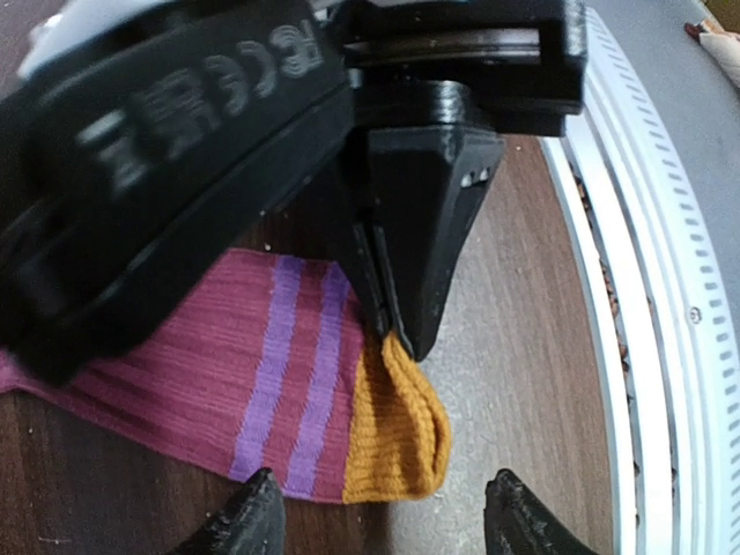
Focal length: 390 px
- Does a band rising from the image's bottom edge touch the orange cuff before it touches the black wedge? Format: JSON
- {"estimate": "yes"}
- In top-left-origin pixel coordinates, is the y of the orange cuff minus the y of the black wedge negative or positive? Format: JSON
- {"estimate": "positive"}
